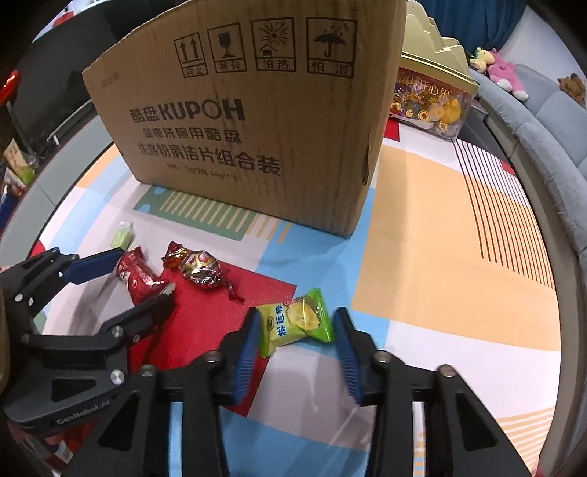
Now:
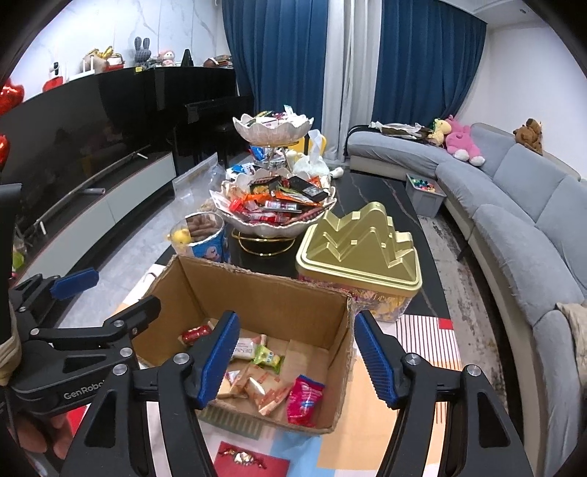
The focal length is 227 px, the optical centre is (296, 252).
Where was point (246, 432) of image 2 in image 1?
[223, 227]
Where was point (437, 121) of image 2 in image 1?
[479, 50]
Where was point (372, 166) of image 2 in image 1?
hidden
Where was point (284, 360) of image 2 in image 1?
hidden
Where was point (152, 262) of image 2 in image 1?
hidden
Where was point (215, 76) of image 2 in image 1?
out of view
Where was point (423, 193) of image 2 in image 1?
hidden
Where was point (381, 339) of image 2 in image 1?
on the gripper
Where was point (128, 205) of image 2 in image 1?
hidden
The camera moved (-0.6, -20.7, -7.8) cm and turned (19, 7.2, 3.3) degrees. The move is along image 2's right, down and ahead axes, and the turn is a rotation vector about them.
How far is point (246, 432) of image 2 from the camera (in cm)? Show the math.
Same point in image 1: (223, 227)
Lens distortion: too large to triangulate
Estimated depth ≈ 23.0 cm
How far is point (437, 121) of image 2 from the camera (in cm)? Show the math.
Same point in image 1: (479, 50)
Lens distortion: too large to triangulate
Estimated depth ≈ 173.8 cm
